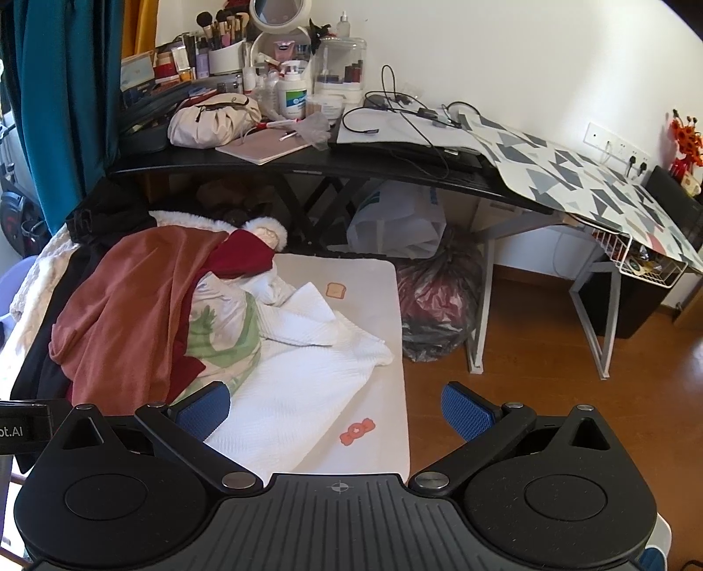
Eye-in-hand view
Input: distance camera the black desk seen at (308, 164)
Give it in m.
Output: 0.671 m
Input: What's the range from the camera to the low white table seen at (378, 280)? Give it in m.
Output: 0.752 m
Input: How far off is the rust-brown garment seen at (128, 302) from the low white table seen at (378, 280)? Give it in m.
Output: 0.531 m
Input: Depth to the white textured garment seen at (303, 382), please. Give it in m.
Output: 0.562 m
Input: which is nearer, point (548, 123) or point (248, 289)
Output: point (248, 289)
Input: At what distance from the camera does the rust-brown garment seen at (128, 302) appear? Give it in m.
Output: 0.486 m
